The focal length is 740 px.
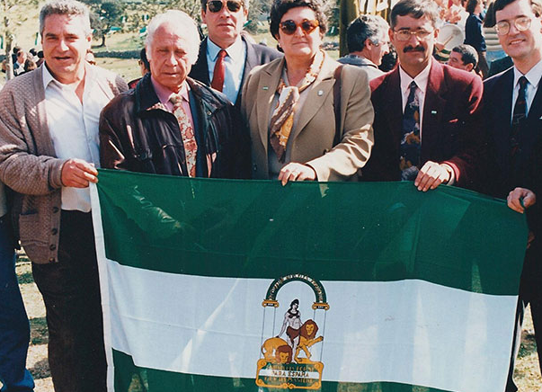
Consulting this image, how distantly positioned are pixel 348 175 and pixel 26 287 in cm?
421

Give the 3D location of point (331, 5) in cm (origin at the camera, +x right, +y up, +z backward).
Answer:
(120, 377, -1480)

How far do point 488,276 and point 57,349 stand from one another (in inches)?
87.3

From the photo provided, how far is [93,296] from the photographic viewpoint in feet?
12.8

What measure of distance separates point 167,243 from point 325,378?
3.28 feet

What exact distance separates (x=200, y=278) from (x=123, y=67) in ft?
79.0

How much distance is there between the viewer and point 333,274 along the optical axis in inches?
134

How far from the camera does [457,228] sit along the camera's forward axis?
3.32 meters

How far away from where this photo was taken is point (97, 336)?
3.95m

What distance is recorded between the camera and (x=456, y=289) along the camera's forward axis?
3318 mm

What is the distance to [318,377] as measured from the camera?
3.42 m

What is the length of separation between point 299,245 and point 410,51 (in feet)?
3.80

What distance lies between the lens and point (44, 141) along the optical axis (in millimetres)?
3730

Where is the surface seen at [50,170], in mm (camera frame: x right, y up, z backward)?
(-1065, 123, -3583)

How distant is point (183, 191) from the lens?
11.6 feet

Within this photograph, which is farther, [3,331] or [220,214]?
[3,331]

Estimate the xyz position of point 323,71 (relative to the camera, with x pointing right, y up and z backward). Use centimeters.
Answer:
(26, 62, -372)

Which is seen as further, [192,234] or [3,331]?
[3,331]

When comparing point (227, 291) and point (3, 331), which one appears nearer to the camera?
point (227, 291)

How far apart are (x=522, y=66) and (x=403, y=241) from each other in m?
1.27

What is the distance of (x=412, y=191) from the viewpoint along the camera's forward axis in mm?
3363
